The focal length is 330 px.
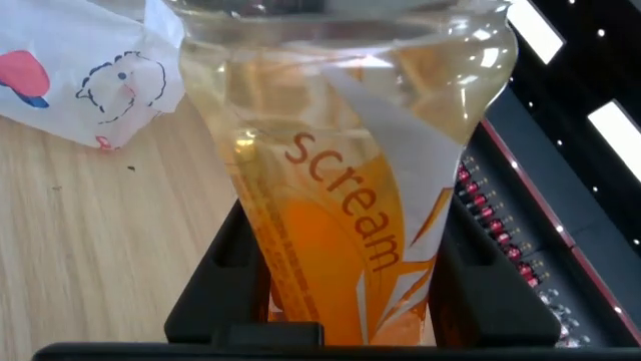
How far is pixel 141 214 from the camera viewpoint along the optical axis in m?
0.24

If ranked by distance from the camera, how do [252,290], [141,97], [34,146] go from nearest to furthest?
[252,290] < [34,146] < [141,97]

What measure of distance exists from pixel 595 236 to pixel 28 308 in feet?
7.51

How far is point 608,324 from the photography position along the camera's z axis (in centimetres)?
162.4

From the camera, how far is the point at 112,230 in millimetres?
208

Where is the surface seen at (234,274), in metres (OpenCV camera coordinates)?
(-0.019, 0.021, 0.076)

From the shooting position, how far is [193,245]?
0.27m

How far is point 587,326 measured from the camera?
1.69 meters

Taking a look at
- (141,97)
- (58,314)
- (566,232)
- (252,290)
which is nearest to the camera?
(252,290)

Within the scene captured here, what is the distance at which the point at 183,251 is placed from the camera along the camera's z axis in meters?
0.26

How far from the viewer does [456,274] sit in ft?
0.25

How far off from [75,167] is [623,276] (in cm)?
231.7

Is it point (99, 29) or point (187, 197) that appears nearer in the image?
point (99, 29)

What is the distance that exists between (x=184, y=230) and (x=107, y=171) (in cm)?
7.2

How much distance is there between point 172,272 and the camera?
9.24 inches

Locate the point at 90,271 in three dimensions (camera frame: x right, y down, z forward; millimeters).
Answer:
(-125, 48, 181)

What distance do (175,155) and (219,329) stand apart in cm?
28.4

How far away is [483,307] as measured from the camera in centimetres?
6.7

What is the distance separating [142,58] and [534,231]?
210.1 centimetres

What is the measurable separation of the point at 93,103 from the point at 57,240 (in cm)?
8.2

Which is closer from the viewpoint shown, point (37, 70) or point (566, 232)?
point (37, 70)

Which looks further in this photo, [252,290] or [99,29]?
[99,29]

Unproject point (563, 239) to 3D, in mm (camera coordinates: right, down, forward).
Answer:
(1286, 290, 1702)
